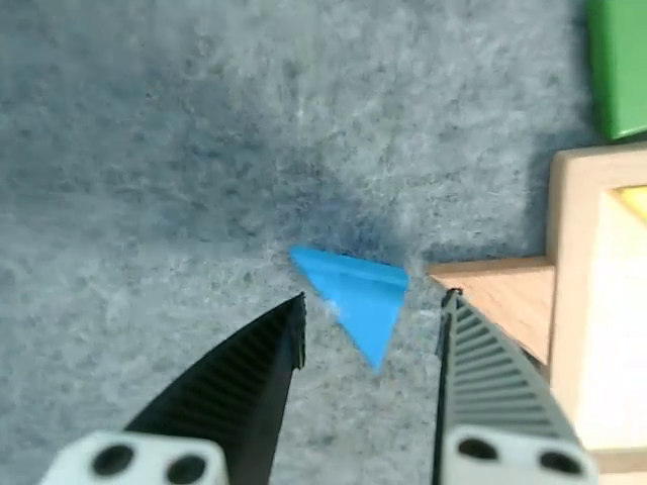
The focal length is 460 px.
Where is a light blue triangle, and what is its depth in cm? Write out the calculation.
Location: (356, 293)
Opposite edges: (335, 308), (392, 265)
Span in pixels = √((392 − 335)² + (308 − 265)²) = 71 px
Actual span ≈ 2.2 cm
Distance from the camera = focal length × actual span / span in pixels = 460 × 2.2 / 71 = 14.3 cm
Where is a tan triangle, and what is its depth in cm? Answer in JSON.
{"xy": [500, 284], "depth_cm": 13.0}
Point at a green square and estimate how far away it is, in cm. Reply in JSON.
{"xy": [619, 66], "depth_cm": 10.7}
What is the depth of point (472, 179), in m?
0.127
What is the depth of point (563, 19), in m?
0.112
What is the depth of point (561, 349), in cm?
13.6
